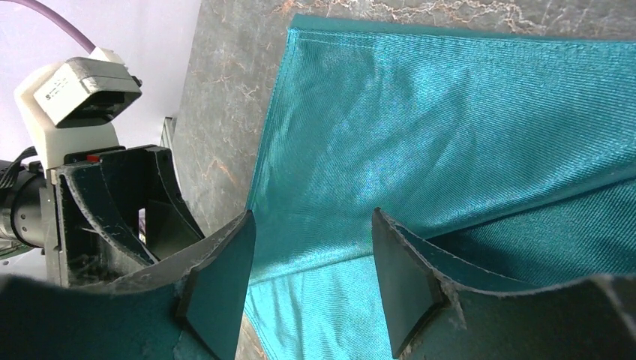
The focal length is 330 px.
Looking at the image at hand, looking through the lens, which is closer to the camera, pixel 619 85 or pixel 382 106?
pixel 619 85

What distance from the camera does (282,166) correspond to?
238 millimetres

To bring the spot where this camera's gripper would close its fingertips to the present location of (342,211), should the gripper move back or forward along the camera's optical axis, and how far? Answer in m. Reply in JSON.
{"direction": "forward", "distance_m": 0.036}

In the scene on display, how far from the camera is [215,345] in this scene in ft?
0.300

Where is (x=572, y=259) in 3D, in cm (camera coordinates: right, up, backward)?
(7.7, -2.4, -9.7)

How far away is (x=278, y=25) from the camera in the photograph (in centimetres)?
26.0

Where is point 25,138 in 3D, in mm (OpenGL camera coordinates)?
(-508, 75, -561)

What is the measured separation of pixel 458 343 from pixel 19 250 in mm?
304

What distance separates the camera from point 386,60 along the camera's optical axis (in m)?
0.158

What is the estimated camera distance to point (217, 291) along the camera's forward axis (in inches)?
3.65

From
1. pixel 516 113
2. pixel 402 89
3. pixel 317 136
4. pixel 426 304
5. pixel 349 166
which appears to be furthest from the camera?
pixel 317 136

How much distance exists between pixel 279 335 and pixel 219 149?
21.6cm

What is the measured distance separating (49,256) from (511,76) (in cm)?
26.5

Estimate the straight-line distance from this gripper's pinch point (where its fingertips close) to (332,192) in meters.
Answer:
0.045

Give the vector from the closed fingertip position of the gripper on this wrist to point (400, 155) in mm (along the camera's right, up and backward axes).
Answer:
(41, 29, -2)

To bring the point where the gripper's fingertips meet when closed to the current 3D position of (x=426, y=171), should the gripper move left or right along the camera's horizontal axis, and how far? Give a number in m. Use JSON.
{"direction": "right", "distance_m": 0.049}

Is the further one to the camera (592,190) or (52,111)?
(52,111)

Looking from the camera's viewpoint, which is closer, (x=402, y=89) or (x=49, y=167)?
(x=402, y=89)

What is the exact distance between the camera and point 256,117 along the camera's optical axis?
11.31 inches

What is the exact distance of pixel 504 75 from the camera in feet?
0.370

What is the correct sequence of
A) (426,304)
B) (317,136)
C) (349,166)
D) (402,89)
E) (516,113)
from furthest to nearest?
1. (317,136)
2. (349,166)
3. (402,89)
4. (516,113)
5. (426,304)

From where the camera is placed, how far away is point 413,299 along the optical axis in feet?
0.288

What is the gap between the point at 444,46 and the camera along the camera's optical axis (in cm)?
13.2

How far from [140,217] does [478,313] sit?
0.906 feet

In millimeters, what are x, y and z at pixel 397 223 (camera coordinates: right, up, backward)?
(32, -16, -127)

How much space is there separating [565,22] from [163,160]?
0.254m

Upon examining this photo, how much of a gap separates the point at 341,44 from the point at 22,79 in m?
0.576
